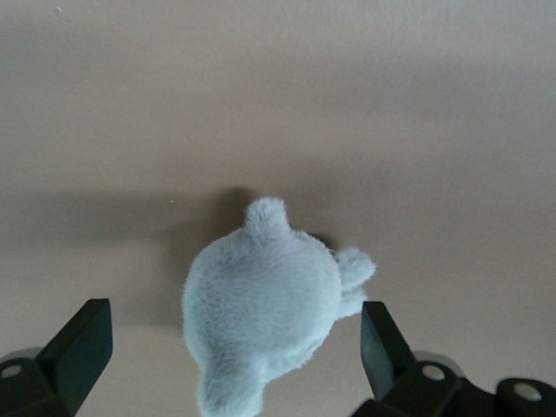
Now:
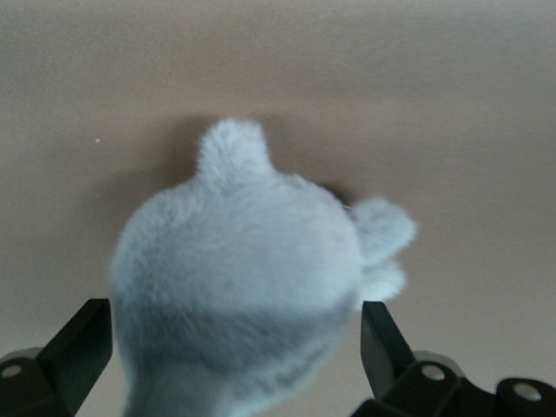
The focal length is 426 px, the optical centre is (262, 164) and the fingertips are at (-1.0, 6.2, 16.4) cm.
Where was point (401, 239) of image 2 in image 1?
[366, 274]
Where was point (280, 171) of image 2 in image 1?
[293, 229]
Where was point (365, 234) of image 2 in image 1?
[343, 271]
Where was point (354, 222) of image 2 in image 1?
[337, 263]
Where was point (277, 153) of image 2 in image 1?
[291, 217]
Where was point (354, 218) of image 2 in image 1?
[337, 260]
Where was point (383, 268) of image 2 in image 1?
[354, 293]
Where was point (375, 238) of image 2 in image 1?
[350, 273]
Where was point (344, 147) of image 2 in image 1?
[331, 211]
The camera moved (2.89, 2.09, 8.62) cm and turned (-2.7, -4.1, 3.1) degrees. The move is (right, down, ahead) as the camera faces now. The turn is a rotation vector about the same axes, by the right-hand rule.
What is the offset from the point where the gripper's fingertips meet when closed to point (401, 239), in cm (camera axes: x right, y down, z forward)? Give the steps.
Match in image 1: (366, 274)
Lens distortion: small
Corrected for the turn = (366, 274) rotated by (2.7, 4.1, -3.1) degrees = (403, 248)
Shift in y = 248 - 239 = 9 px, too small to triangulate
Estimated depth ≈ 15.5 cm
Right of the camera = (x - centre x) * depth / focal length = (401 - 262) * 15.5 / 426 = 5.1 cm
Down from the camera = (y - centre y) * depth / focal length = (239 - 164) * 15.5 / 426 = 2.7 cm
Offset = (right, down, depth) - fingertips = (5.1, 2.7, 15.5) - (-1.0, 6.2, 16.4) = (6.1, -3.5, -0.9) cm
Would closing now pinch that exact spot? no
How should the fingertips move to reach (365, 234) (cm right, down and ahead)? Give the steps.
Match in image 1: (343, 271)
Lens distortion: small
Corrected for the turn = (343, 271) rotated by (2.7, 4.1, -3.1) degrees = (379, 246)
Shift in x = 379 - 365 = 14 px
Pixels from centre = 379 - 262 = 117 px
Depth = (focal length * move right - pixels from centre * move ahead) / shift = (426 * 2.89 - 117 * 8.62) / 14 = (1231.14 - 1008.54) / 14 = 222.6 / 14 = 15.9 cm
Right of the camera = (x - centre x) * depth / focal length = (365 - 262) * 15.9 / 426 = 3.8 cm
Down from the camera = (y - centre y) * depth / focal length = (234 - 164) * 15.9 / 426 = 2.6 cm
Offset = (right, down, depth) - fingertips = (3.8, 2.6, 15.9) - (-1.0, 6.2, 16.4) = (4.8, -3.6, -0.5) cm
Would closing now pinch that exact spot? no
